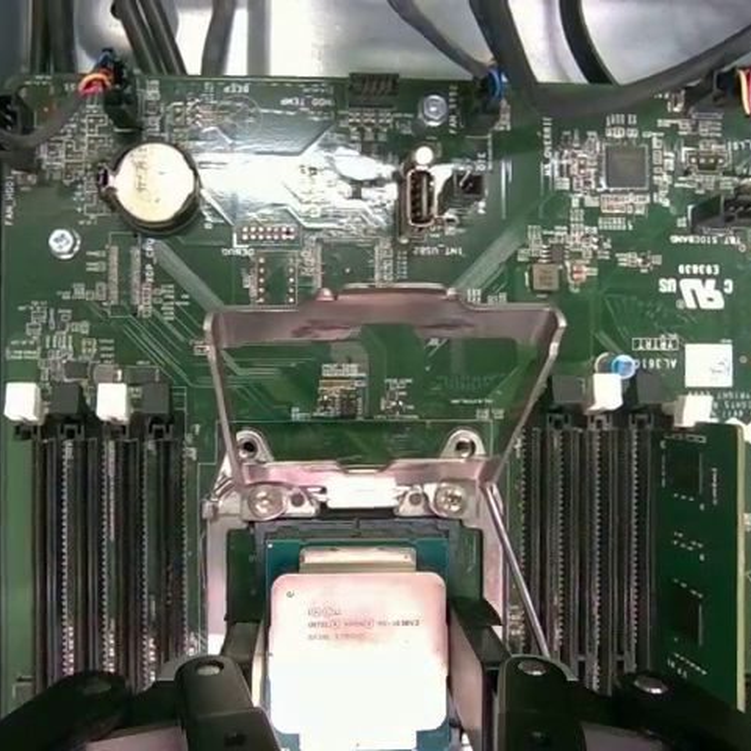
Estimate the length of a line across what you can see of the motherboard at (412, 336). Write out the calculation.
Physical span ≈ 13.9 cm
Edge pixels: (407, 627), (418, 81)
Apparent span = √((418 - 407)² + (627 - 81)²) = 546 px
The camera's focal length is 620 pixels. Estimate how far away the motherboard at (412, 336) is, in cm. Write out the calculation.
Distance from the camera = focal length × physical span / apparent span = 620 × 13.9 / 546 = 15.8 cm
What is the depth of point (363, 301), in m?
0.159
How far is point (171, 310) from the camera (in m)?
0.158
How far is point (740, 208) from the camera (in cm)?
15.4
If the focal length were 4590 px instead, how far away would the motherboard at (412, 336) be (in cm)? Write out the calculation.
Distance from the camera = focal length × physical span / apparent span = 4590 × 13.9 / 546 = 116.9 cm
